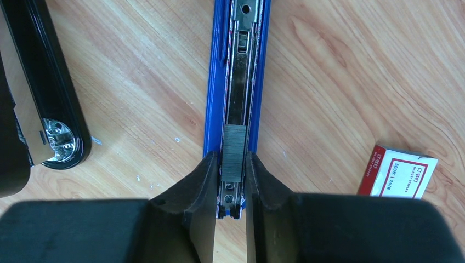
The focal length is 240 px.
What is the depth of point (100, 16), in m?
0.137
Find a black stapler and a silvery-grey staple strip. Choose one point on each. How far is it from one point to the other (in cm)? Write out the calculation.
Black stapler: at (38, 93), depth ≈ 13.6 cm
Silvery-grey staple strip: at (234, 144), depth ≈ 13.2 cm
Gap across the image ≈ 11.8 cm
Depth gap = 13.6 - 13.2 = 0.4 cm
Distance = √(gap across the image² + depth gap²) = √(11.8² + 0.4²) = 11.8 cm
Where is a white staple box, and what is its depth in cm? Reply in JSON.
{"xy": [403, 172], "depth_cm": 16.1}
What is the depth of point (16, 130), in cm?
10.7
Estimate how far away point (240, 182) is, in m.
0.137
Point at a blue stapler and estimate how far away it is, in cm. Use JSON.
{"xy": [241, 55], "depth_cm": 12.1}
